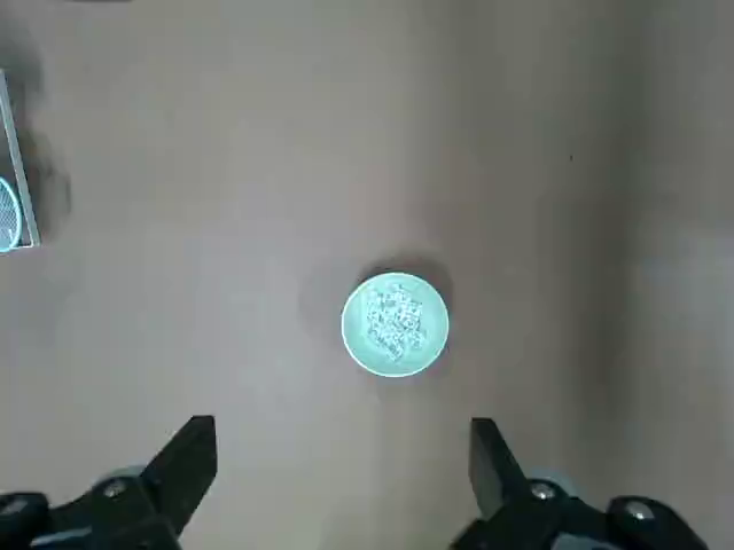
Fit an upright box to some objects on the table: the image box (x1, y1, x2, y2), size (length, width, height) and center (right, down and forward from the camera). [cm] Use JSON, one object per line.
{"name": "light green bowl", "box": [342, 273, 450, 377], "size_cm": [13.5, 13.3, 3.9], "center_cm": [3.6, 6.4, 59.0]}

